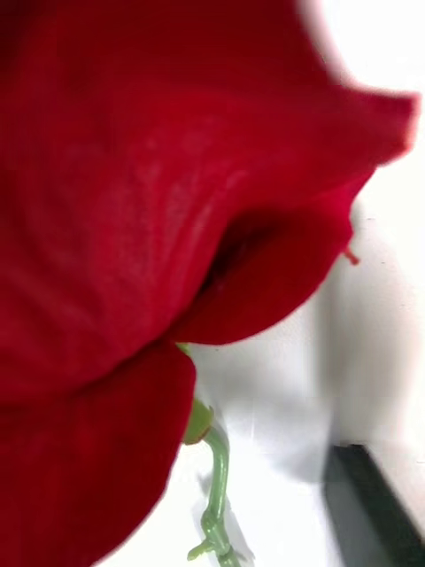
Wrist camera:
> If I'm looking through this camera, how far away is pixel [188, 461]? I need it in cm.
About 9.9 centimetres.
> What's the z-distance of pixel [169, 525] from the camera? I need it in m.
About 0.106 metres.
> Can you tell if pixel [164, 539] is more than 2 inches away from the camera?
Yes.
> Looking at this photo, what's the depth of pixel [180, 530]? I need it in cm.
About 10.6 centimetres.
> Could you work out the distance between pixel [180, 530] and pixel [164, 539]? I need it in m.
About 0.006 metres.
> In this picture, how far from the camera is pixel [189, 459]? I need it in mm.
About 99 millimetres.
